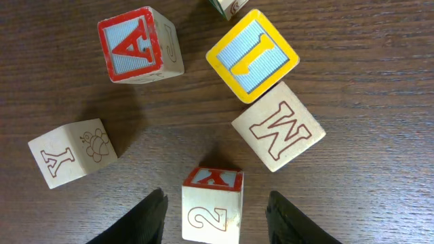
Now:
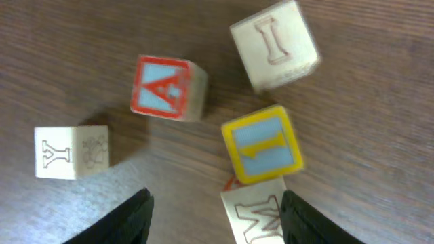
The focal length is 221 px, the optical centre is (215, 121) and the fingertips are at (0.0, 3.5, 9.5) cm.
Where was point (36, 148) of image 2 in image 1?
[37, 161]
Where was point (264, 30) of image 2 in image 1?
out of view
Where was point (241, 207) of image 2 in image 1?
[255, 127]
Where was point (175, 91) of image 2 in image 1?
[145, 42]
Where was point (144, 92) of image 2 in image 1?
[116, 58]
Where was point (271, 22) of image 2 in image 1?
out of view
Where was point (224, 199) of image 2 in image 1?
[236, 126]
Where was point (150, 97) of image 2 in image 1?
[124, 60]
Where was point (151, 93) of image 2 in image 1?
[124, 56]
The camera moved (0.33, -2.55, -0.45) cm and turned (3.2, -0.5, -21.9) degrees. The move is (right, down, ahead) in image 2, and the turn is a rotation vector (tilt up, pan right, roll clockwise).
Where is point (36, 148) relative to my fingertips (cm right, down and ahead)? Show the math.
Same point in image 1: (37, 161)
Lens distortion: small
With the camera's turn undone = (37, 161) rotated by (-3.2, 0.5, 21.9) degrees = (35, 104)
Parallax in y = 104 - 148 = -44 px
Pixels from centre = 104 - 121 = -17 px
Depth = (focal length · move down - pixels from centre · move ahead) / parallax = (221 · (-2.55) - (-17) · (-0.45)) / (-44) = (-563.55 - 7.65) / (-44) = -571.2 / (-44) = 13.0 cm
Right of the camera ≈ -10.7 cm
Down from the camera ≈ 1.6 cm
Offset = (right, down, depth) - fingertips = (-10.7, 1.6, 13.0) - (0.0, 3.5, 9.5) = (-10.7, -1.9, 3.5) cm
Between the fingers? no
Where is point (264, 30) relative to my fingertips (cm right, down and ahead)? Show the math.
Same point in image 1: out of view, so can't triangulate
Estimated depth ≈ 9.9 cm
Right of the camera = (x - centre x) · depth / focal length = (264 - 215) · 9.9 / 221 = 2.2 cm
Down from the camera = (y - centre y) · depth / focal length = (30 - 121) · 9.9 / 221 = -4.1 cm
Offset = (right, down, depth) - fingertips = (2.2, -4.1, 9.9) - (0.0, 3.5, 9.5) = (2.2, -7.6, 0.4) cm
Between the fingers? no
